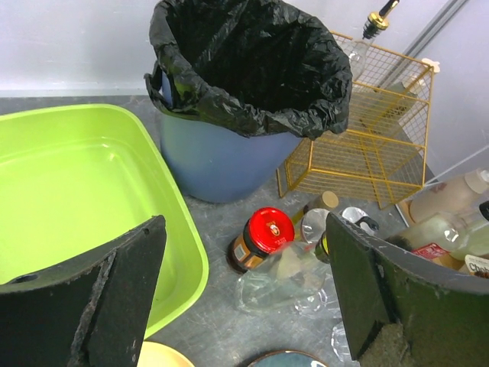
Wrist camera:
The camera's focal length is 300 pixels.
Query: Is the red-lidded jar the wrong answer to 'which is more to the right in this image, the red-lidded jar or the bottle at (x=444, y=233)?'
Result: yes
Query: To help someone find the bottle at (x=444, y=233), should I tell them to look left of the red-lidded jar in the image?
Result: no
